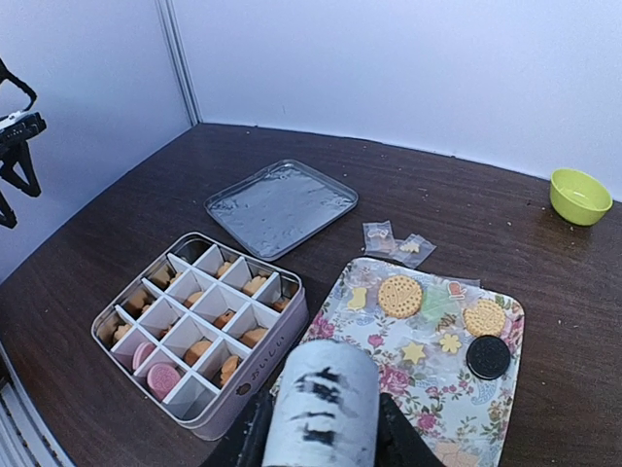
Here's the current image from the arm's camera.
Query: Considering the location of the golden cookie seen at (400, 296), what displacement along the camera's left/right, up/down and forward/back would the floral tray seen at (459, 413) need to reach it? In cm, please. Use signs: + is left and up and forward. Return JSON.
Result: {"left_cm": 4.0, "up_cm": 9.5, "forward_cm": 9.1}
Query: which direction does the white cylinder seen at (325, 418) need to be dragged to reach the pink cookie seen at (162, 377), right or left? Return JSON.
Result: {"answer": "left"}
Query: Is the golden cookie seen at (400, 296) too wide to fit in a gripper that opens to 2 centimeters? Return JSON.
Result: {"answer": true}
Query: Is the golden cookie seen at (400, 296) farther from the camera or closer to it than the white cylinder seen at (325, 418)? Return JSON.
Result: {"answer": "farther"}
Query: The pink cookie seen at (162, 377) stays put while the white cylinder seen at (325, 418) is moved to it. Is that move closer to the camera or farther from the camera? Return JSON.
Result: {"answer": "farther"}
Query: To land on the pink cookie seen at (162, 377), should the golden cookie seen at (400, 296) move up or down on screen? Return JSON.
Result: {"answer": "down"}
